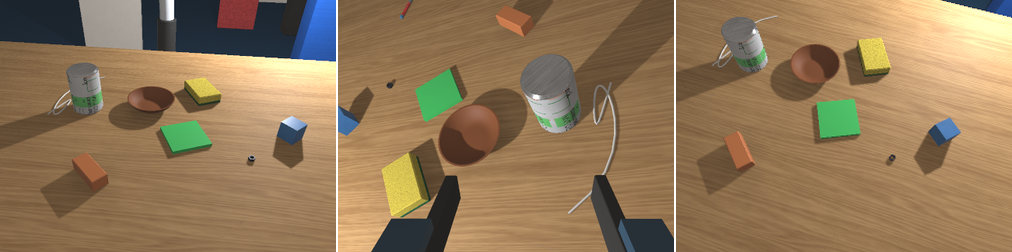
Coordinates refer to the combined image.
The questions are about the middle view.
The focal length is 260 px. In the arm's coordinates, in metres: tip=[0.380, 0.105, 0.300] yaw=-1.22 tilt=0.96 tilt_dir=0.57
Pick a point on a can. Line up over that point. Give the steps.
Can: pixel (552, 92)
Going straight down, the gripper lands at: (577, 231)
Error right in the image ~ -0.008 m
Error up in the image ~ 0.164 m
Image right, in the arm's axes = (cos(yaw), sin(yaw)) = (cos(-1.22), sin(-1.22)) = (0.344, -0.939)
Image up, in the arm's axes = (-sin(yaw), cos(yaw)) = (0.939, 0.344)
Move = error right * image right + error up * image up = -0.008 * (0.344, -0.939) + 0.164 * (0.939, 0.344) = (0.151, 0.064) m
Target = tip + move = (0.380, 0.105) + (0.151, 0.064) = (0.531, 0.169) m
Length of the move = sqrt(0.151**2 + 0.064**2) = 0.164 m
Already lined up (within 0.02 m)? 0.164 >= 0.02, so no
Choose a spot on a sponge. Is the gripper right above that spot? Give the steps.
Sponge: pixel (405, 185)
Going straight down, the gripper lands at: (577, 231)
Error right in the image ~ -0.295 m
Error up in the image ~ 0.084 m
Image right, in the arm's axes = (cos(yaw), sin(yaw)) = (cos(-1.22), sin(-1.22)) = (0.344, -0.939)
Image up, in the arm's axes = (-sin(yaw), cos(yaw)) = (0.939, 0.344)
Move = error right * image right + error up * image up = -0.295 * (0.344, -0.939) + 0.084 * (0.939, 0.344) = (-0.023, 0.306) m
Target = tip + move = (0.380, 0.105) + (-0.023, 0.306) = (0.357, 0.411) m
Length of the move = sqrt((-0.023)**2 + 0.306**2) = 0.307 m
Lined up (within 0.02 m)? 0.307 >= 0.02, so no
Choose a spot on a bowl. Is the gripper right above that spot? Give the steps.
Bowl: pixel (468, 135)
Going straight down, the gripper lands at: (577, 231)
Error right in the image ~ -0.189 m
Error up in the image ~ 0.180 m
Image right, in the arm's axes = (cos(yaw), sin(yaw)) = (cos(-1.22), sin(-1.22)) = (0.344, -0.939)
Image up, in the arm's axes = (-sin(yaw), cos(yaw)) = (0.939, 0.344)
Move = error right * image right + error up * image up = -0.189 * (0.344, -0.939) + 0.180 * (0.939, 0.344) = (0.104, 0.239) m
Target = tip + move = (0.380, 0.105) + (0.104, 0.239) = (0.484, 0.344) m
Length of the move = sqrt(0.104**2 + 0.239**2) = 0.261 m
Lined up (within 0.02 m)? 0.261 >= 0.02, so no
